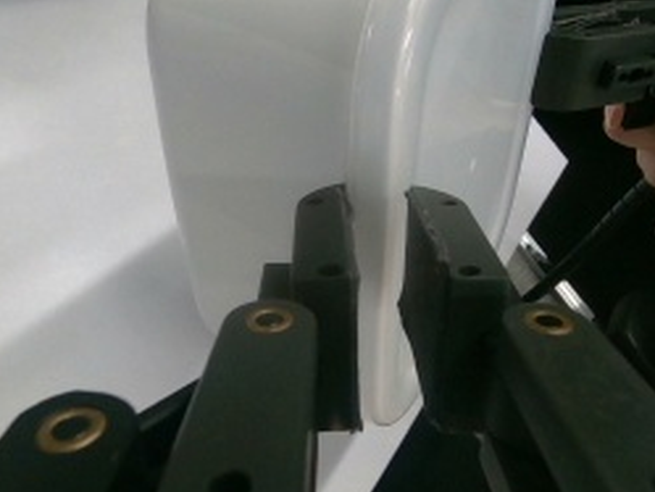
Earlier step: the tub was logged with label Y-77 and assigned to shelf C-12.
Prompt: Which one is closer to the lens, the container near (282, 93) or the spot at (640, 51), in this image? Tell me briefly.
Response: Going with the container near (282, 93).

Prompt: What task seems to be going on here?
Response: The gripper seems to be grasping the rim or lid of a whitish plastic container to handle it.

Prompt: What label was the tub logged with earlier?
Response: Y-77

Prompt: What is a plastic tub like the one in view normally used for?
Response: It is normally used for storing food or other small items.

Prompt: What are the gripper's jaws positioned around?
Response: The rim of a translucent white tub

